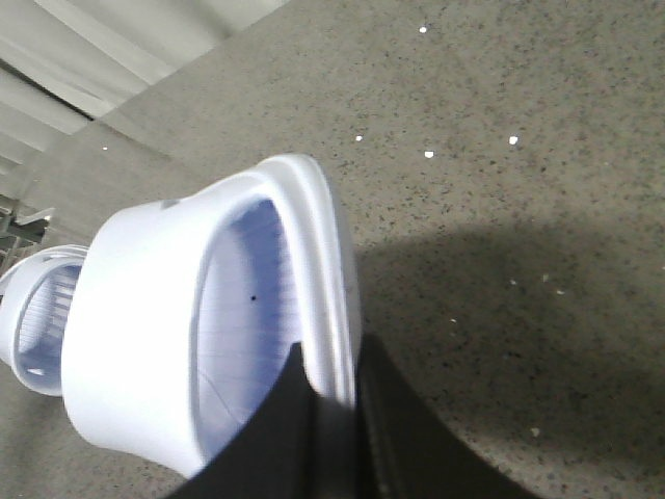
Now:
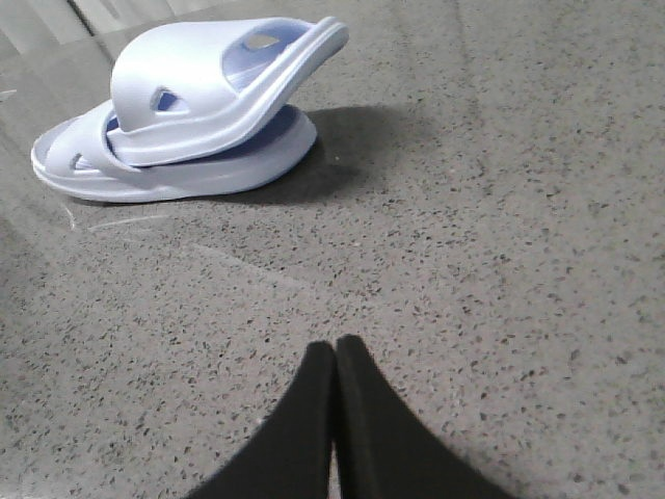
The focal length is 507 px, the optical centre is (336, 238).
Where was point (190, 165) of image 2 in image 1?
hidden
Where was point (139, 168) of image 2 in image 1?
hidden
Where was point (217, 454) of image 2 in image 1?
out of view
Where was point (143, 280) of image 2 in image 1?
hidden
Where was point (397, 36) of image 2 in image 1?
[355, 120]
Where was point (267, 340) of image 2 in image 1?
out of view
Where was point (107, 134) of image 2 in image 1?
hidden
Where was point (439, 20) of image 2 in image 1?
[389, 90]
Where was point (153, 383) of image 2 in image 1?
out of view
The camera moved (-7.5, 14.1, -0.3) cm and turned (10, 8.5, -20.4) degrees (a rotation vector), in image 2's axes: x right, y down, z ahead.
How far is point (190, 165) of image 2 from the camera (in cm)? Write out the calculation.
Match in image 1: hidden, so can't triangulate
Depth by eye: about 30.7 cm
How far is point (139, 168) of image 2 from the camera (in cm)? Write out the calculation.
Match in image 1: hidden, so can't triangulate
Depth by eye: about 33.2 cm
